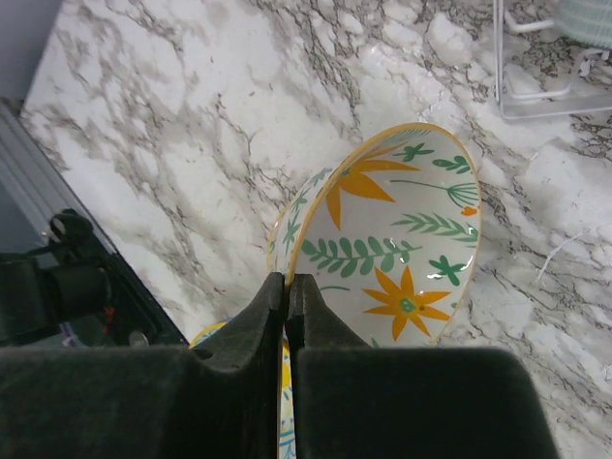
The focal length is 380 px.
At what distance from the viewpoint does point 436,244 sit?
0.662 feet

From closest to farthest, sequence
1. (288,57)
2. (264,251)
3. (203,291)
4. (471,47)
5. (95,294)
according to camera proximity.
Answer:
(471,47)
(288,57)
(264,251)
(203,291)
(95,294)

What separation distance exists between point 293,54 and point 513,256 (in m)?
0.229

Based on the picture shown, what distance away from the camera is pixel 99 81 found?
0.420m

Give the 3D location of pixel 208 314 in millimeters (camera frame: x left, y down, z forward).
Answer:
(99, 86, 388)

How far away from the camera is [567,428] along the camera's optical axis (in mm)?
255

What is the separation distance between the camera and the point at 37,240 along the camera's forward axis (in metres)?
0.514

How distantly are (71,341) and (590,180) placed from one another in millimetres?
575

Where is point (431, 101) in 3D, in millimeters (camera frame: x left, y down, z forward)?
(-89, -91, 270)

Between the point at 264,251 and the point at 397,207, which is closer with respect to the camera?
the point at 397,207

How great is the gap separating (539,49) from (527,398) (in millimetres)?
274

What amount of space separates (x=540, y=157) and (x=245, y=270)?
0.254 meters

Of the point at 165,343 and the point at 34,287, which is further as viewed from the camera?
the point at 165,343

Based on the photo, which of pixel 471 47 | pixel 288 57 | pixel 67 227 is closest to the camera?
pixel 471 47

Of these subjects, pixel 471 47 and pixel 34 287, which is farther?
pixel 34 287

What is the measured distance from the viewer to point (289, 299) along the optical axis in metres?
0.114

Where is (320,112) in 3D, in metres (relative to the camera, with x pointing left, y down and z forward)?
(-0.011, -0.094, 0.309)

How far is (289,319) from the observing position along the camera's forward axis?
0.320ft

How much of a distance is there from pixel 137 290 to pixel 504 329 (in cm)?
37.2

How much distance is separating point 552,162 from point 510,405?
260 millimetres

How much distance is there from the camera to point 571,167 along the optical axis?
9.35 inches

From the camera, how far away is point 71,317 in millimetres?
395

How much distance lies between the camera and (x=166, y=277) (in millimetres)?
410
